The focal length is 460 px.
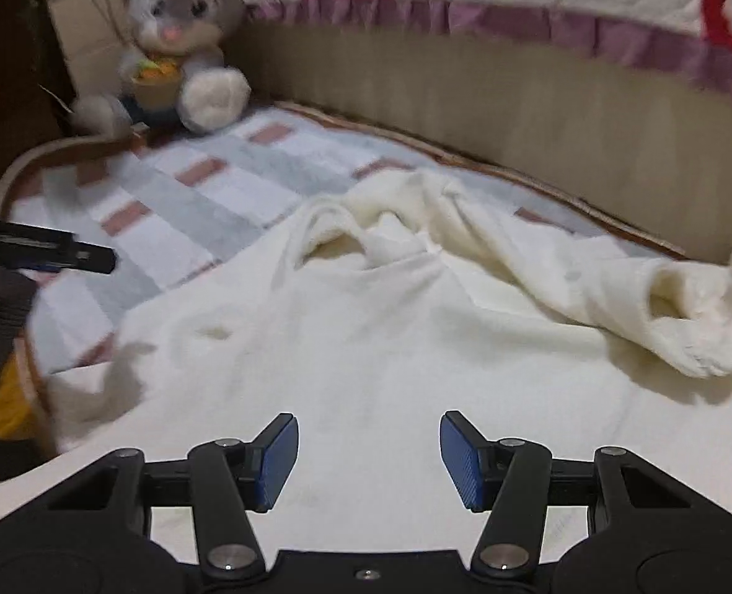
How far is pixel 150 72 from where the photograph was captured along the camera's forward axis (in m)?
0.643

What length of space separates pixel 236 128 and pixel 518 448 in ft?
2.503

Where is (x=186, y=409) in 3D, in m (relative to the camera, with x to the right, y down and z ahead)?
(-0.135, 0.083, 0.324)

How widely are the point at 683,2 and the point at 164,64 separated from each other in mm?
726

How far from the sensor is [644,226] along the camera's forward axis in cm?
44.9

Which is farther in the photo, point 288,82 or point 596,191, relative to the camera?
point 288,82

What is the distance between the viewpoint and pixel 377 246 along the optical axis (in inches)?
15.39

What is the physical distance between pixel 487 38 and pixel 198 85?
46.2cm

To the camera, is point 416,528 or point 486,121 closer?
point 416,528

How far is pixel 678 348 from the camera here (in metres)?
0.289

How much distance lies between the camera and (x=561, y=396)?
0.979 ft

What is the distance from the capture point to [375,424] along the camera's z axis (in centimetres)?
29.9

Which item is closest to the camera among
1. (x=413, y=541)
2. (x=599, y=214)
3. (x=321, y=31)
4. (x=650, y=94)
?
(x=413, y=541)

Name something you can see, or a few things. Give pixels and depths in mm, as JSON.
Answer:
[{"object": "headboard", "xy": [497, 100], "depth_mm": 513}]

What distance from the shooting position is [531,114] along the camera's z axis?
1.607ft

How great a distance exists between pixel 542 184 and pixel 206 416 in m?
0.445

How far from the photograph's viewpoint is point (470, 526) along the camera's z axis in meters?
0.242

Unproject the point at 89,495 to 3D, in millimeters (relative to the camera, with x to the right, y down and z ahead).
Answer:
(-53, 38, 72)
